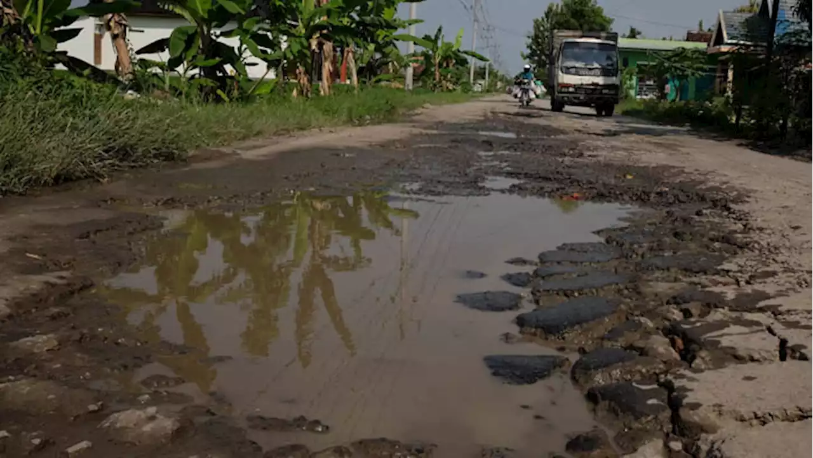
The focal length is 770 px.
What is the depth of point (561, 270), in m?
4.29
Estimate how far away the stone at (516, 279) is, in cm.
414.5
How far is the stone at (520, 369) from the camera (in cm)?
289.6
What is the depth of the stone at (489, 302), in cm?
375.2
